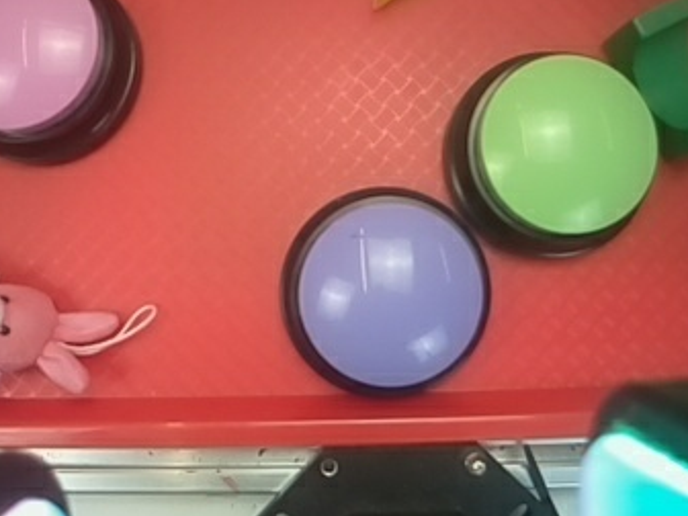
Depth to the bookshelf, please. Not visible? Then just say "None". None
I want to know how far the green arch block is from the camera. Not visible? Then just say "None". 28.8 centimetres
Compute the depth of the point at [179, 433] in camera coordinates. 27.6 centimetres
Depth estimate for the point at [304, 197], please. 29.5 centimetres
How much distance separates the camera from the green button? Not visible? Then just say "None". 26.4 centimetres
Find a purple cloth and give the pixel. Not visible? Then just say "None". None
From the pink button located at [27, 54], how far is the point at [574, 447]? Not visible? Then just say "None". 28.0 centimetres
